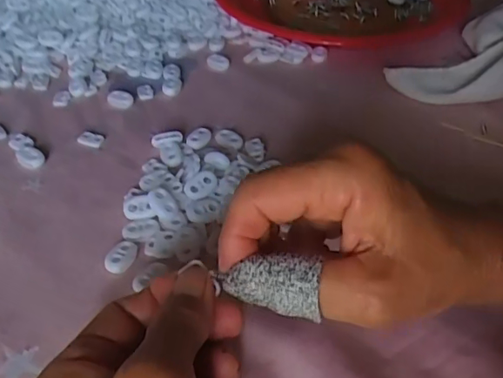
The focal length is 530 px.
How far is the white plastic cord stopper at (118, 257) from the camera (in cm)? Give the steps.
Endpoints: (133, 242), (108, 271)
Actual span ≈ 2.2 cm
Span in the image = sqrt((133 - 108)^2 + (271 - 242)^2) = 38 px
Distance = focal length * actual span / span in the image = 530 * 2.2 / 38 = 30.7 cm
